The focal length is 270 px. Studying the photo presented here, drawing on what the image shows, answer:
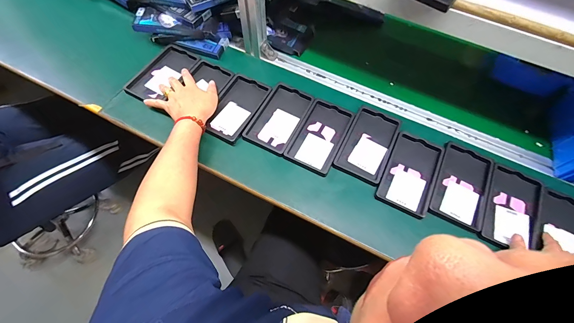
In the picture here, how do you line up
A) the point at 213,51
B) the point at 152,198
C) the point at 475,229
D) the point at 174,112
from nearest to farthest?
the point at 152,198, the point at 475,229, the point at 174,112, the point at 213,51

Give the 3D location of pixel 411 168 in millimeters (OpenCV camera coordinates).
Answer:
(244, 15, 527)

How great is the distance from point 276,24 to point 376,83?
28.8 cm

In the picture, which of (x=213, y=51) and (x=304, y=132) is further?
(x=213, y=51)

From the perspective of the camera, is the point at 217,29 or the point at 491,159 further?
the point at 217,29

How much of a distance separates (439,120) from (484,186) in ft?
0.528

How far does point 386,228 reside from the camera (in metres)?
0.500

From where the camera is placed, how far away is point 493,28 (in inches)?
16.17

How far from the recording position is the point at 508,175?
51.7 cm

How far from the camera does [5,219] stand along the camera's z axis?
2.350 ft

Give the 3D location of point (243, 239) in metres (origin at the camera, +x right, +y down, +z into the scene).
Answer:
(-0.184, 0.333, 1.153)

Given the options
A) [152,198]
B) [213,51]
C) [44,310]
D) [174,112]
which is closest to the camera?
[152,198]

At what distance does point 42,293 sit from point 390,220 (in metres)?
1.507

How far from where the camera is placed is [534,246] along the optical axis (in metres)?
0.444

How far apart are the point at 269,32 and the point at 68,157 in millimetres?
679

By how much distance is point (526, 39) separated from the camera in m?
0.402

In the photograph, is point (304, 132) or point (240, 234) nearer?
point (304, 132)

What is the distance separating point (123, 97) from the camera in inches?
22.81

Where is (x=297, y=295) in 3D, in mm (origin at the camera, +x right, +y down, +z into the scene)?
(22, 279, 562)

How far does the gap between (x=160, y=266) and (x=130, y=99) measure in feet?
1.493

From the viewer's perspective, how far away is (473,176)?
51.8cm

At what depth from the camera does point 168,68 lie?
2.043 feet

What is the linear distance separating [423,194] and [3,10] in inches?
64.33
